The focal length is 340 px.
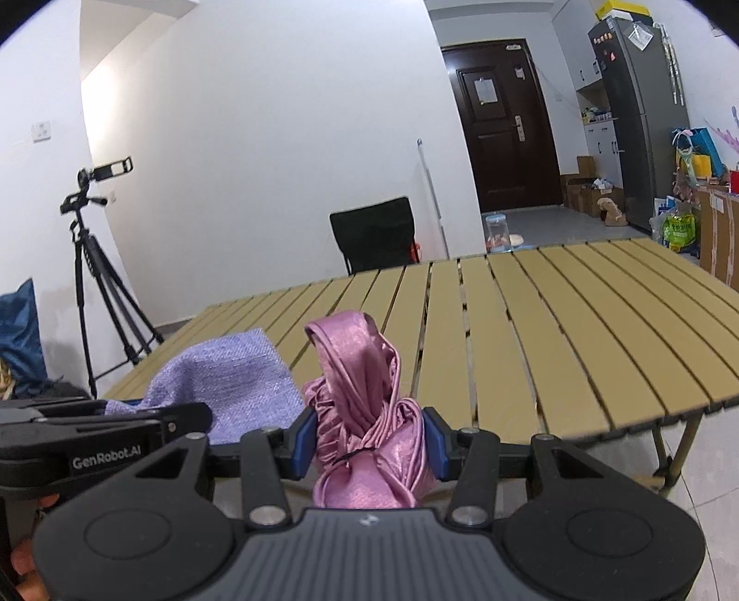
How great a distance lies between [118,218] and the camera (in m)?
2.271

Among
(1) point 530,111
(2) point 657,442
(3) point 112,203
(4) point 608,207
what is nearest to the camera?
(2) point 657,442

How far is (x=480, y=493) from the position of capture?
6.3cm

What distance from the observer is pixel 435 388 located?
344mm

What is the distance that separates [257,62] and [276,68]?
0.504 ft

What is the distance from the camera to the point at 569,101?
2880mm

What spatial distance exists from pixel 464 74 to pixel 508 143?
3.280 ft

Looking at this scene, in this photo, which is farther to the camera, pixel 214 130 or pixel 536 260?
pixel 214 130

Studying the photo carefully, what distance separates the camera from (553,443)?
8.1cm

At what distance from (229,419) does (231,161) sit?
2.200 metres

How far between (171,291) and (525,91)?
14.108ft

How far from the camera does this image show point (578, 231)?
8.144 ft

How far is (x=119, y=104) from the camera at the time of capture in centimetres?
175.7

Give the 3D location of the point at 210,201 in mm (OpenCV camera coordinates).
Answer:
(-1098, -906, 2038)

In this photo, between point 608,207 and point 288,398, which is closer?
point 288,398

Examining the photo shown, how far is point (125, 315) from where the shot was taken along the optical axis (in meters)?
0.786

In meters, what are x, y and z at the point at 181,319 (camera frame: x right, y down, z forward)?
(-1.601, -0.126, 2.592)
